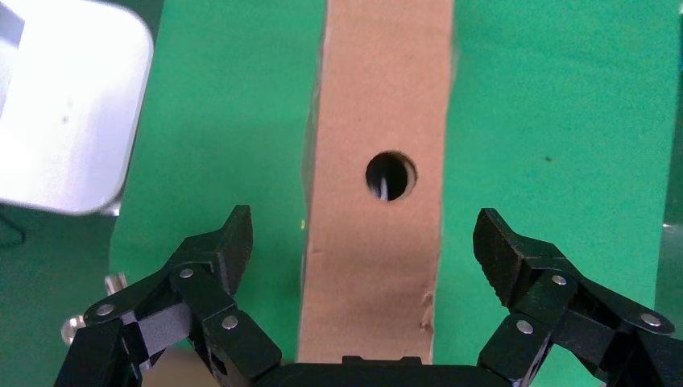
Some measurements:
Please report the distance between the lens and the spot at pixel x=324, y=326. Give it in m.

0.113

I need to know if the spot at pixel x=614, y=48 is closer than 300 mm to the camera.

nope

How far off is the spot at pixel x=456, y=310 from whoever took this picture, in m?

0.389

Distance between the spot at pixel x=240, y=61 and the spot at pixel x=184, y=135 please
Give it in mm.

101

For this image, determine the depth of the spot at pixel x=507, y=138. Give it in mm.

401

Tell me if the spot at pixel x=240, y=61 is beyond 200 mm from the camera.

yep

